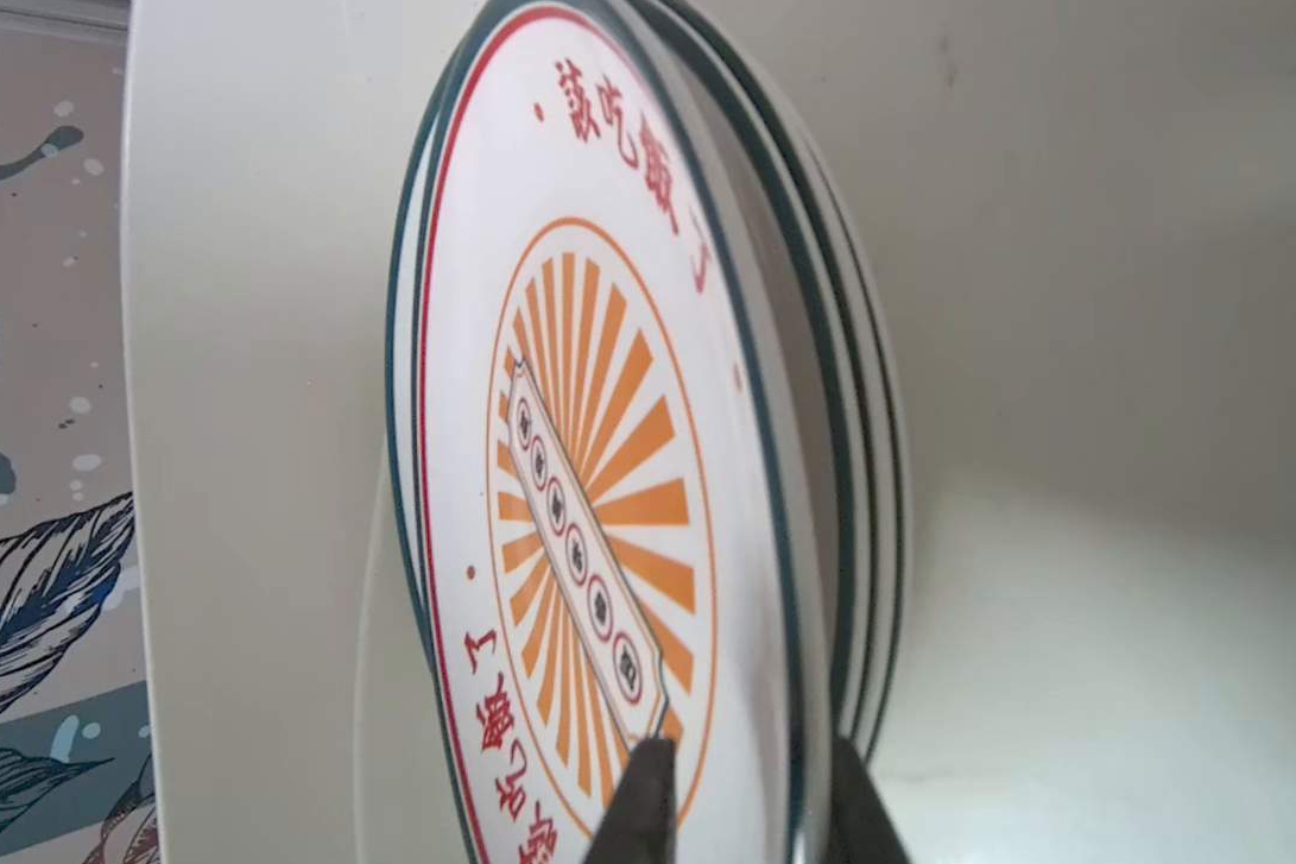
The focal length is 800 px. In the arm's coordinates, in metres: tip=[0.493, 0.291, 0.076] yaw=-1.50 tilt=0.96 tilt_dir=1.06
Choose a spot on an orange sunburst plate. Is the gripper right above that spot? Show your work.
Orange sunburst plate: pixel (590, 480)
Spot straight below the gripper: (855, 715)
Offset right in the image ≈ -0.065 m
Offset up in the image ≈ 0.022 m
Image right, in the arm's axes = (cos(yaw), sin(yaw)) = (cos(-1.50), sin(-1.50)) = (0.071, -0.997)
Image up, in the arm's axes = (-sin(yaw), cos(yaw)) = (0.997, 0.071)
Move = offset right * image right + offset up * image up = -0.065 * (0.071, -0.997) + 0.022 * (0.997, 0.071) = (0.017, 0.066) m
Goal = tip + move = (0.493, 0.291) + (0.017, 0.066) = (0.510, 0.357) m
Length of the move = sqrt(0.017^2 + 0.066^2) = 0.068 m
Lined up (within 0.02 m)? 0.068 >= 0.02, so no
